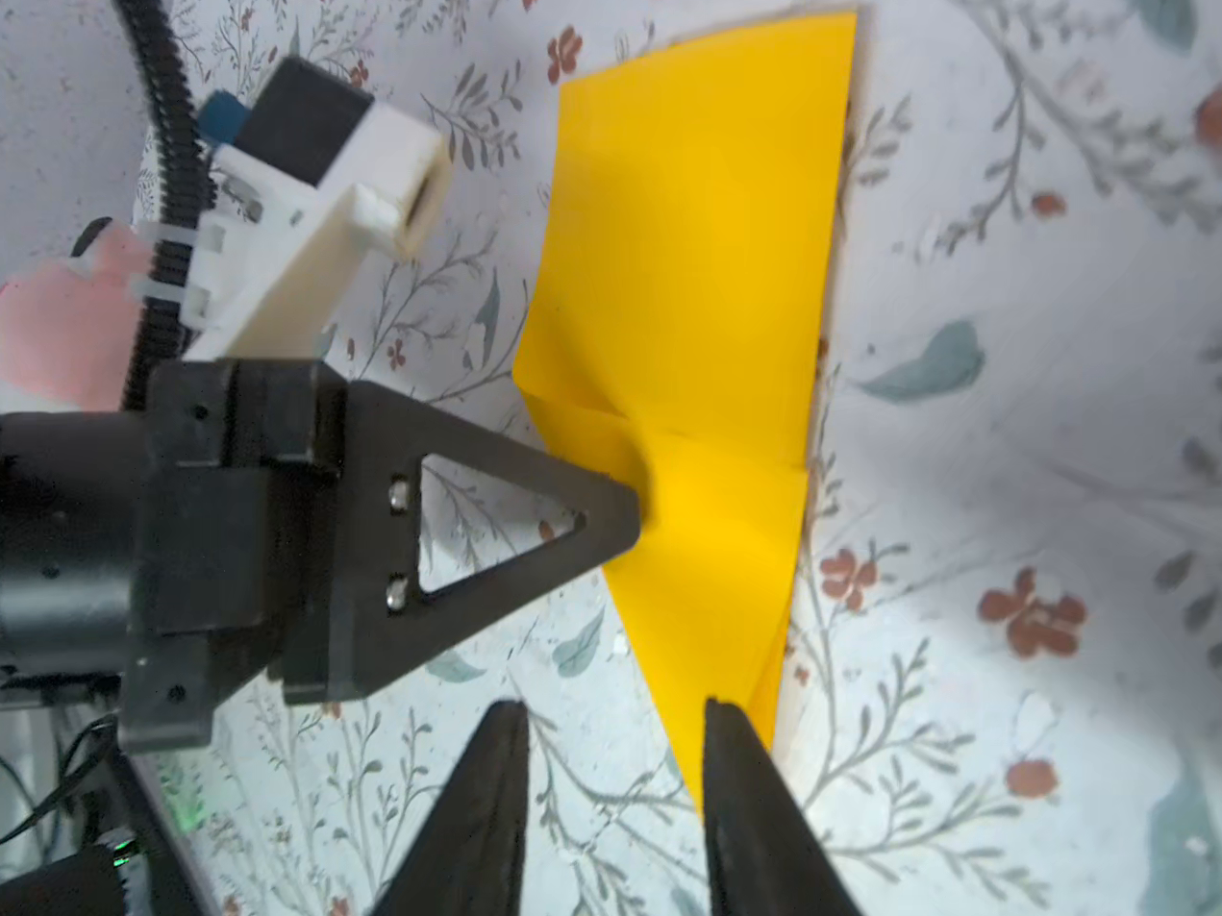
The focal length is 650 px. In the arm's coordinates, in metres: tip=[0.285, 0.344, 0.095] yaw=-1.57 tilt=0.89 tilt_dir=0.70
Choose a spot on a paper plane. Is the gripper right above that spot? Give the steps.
Paper plane: pixel (696, 260)
Where the gripper would land: (807, 642)
Gap right in the picture ≈ -0.024 m
Gap up in the picture ≈ 0.092 m
Picture right, in the arm's axes = (cos(yaw), sin(yaw)) = (cos(-1.57), sin(-1.57)) = (0.001, -1.000)
Picture up, in the arm's axes = (-sin(yaw), cos(yaw)) = (1.000, 0.001)
Move = gap right × picture right + gap up × picture up = -0.024 × (0.001, -1.000) + 0.092 × (1.000, 0.001) = (0.092, 0.024) m
New position = tip + move = (0.285, 0.344) + (0.092, 0.024) = (0.377, 0.368) m
Length of the move = √(0.092² + 0.024²) = 0.095 m
Lined up (within 0.02 m)? 0.095 ≥ 0.02, so no
